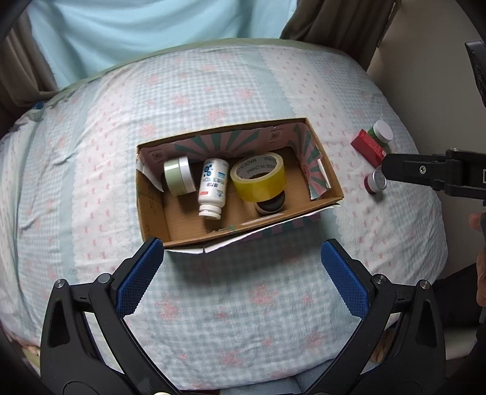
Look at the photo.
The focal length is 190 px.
Q: Which is closer to where the photo was taken from, the white bottle near (x=211, y=198) or the red carton near (x=363, y=143)?
A: The white bottle.
Q: Tell me the distance between the red carton near (x=363, y=143) and the cardboard box near (x=167, y=217).
A: 0.486 m.
Q: How much is the width of the white bottle near (x=211, y=198)?
A: 0.045 m.
Q: camera to the white lid near (x=383, y=132) distance pls
A: 0.398 m.
Q: Tell me how long the white bottle near (x=211, y=198) is, end to end.
A: 0.108 m.
